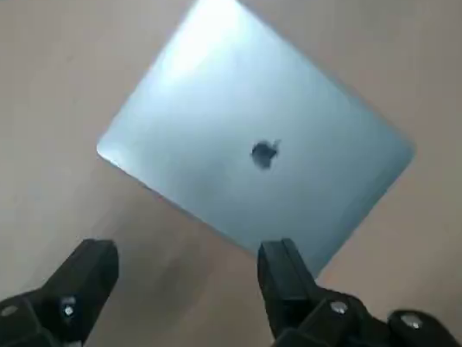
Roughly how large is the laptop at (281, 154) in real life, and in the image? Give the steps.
Physical size ≈ 31.3 cm
Opposite edges: (152, 65), (366, 213)
Size in pixels = √((366 - 152)² + (213 - 65)²) = 260 px
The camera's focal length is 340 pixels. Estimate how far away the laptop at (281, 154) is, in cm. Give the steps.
Distance from the camera = focal length × physical size / size in pixels = 340 × 31.3 / 260 = 40.9 cm
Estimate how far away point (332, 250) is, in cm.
42.1
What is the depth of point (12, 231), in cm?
38.1
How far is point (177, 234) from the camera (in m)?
0.400
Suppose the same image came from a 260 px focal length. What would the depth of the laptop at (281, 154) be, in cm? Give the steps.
Distance from the camera = focal length × physical size / size in pixels = 260 × 31.3 / 260 = 31.3 cm
